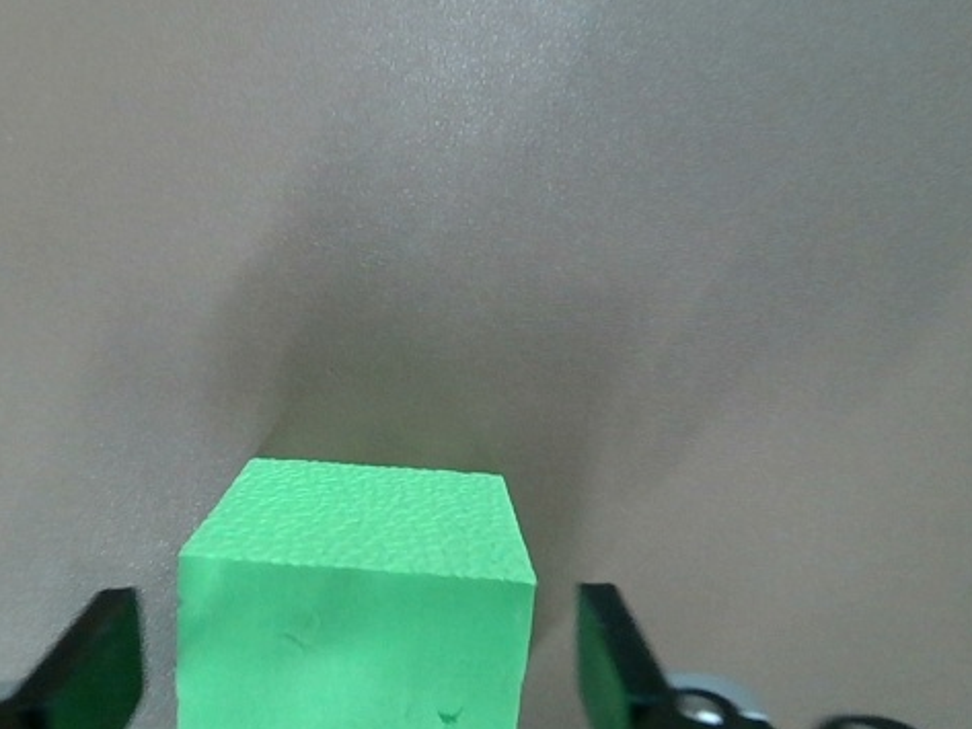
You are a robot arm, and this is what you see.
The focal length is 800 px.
How far vertically does the green block sit from the gripper's forward line, in the gripper's own frame in inches? Return JSON. Use signs: + is down.
Answer: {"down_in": -0.6}
